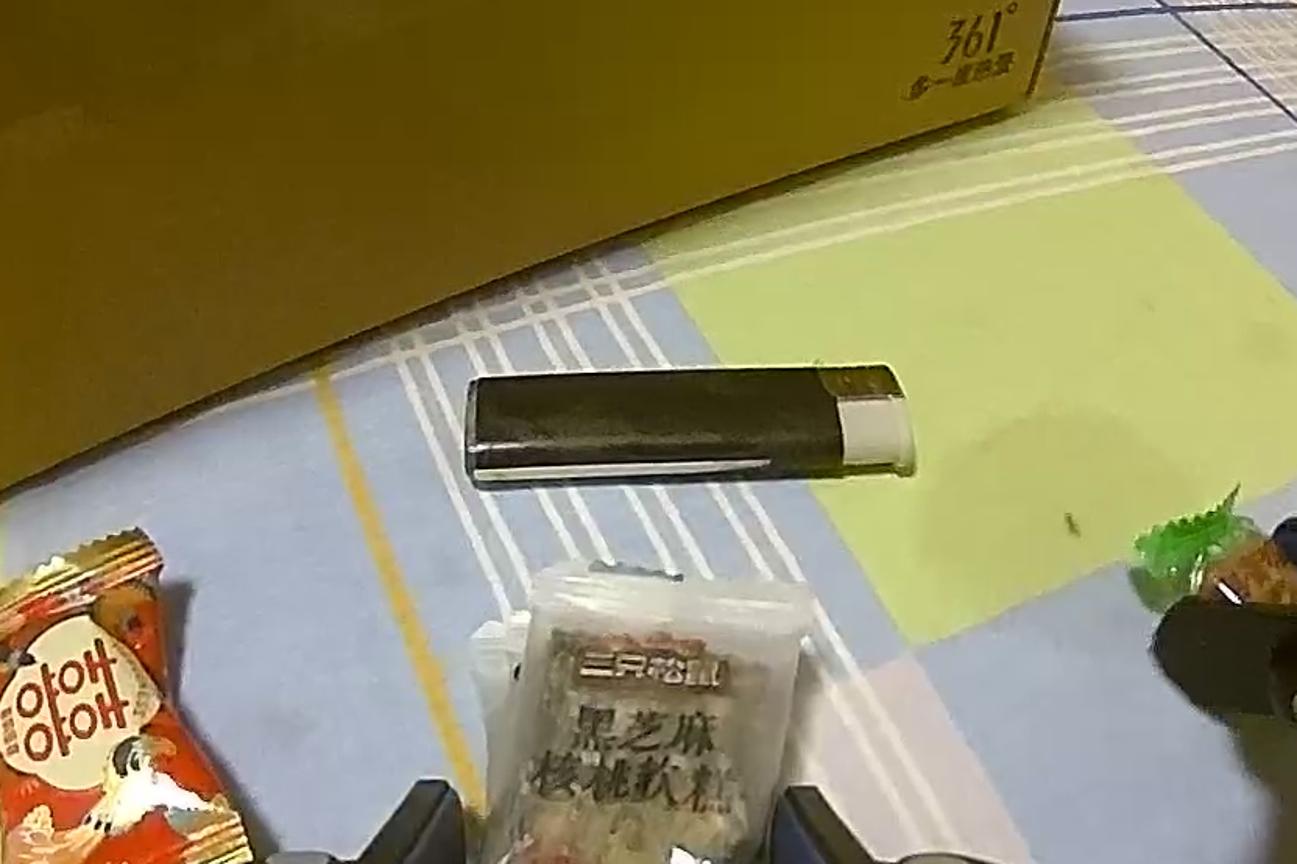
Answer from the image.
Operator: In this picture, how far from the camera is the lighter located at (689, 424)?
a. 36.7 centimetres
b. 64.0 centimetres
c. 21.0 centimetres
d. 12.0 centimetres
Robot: c
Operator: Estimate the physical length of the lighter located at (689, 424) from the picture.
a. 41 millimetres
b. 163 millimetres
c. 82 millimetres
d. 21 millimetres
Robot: c
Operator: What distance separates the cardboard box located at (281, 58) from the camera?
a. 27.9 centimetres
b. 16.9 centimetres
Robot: b
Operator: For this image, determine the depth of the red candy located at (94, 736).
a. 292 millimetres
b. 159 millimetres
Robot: b
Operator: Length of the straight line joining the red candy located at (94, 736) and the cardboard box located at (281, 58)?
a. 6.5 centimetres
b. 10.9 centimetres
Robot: b
